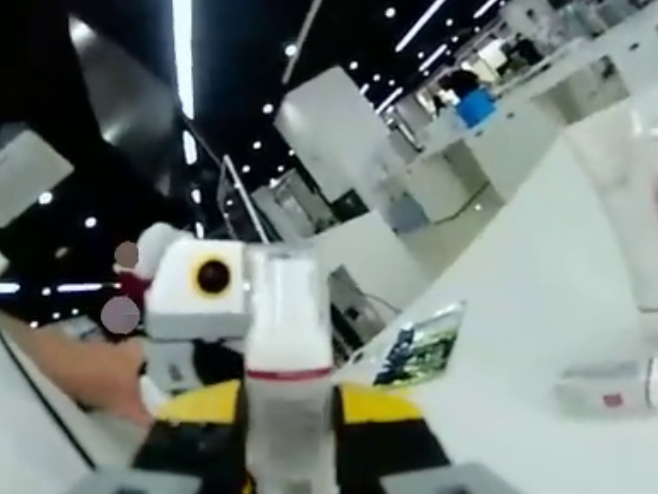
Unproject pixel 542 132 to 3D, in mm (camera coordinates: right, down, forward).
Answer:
(1568, -790, 2162)

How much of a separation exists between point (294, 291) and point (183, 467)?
0.205 ft

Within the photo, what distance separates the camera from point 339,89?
15.046 feet

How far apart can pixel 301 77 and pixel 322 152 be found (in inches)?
46.65

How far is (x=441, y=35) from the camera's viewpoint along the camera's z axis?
4.973 meters

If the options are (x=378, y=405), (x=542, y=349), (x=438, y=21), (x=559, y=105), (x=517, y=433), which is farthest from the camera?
(x=438, y=21)

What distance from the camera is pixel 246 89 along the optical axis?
13.280 feet

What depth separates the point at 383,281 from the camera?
2.135 meters

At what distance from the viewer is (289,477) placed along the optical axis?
109 millimetres

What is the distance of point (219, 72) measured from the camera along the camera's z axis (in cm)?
336.7

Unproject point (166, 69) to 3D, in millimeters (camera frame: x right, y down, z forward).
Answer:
(-1371, -1529, 2572)

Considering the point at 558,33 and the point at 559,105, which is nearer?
the point at 559,105

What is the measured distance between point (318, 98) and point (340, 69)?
642mm

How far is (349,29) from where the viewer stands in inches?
161.91

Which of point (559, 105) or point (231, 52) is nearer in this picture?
point (559, 105)

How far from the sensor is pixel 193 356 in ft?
0.635

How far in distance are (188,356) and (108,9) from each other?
257.3cm

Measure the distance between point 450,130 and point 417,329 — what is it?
118.03 inches

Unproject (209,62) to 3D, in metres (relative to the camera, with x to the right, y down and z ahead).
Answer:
(-1.166, -1.848, 3.091)

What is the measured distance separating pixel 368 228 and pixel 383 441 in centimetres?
208.8

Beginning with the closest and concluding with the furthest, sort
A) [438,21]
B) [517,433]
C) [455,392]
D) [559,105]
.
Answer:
[517,433]
[455,392]
[559,105]
[438,21]

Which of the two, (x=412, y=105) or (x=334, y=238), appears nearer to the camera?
(x=334, y=238)

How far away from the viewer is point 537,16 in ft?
12.428
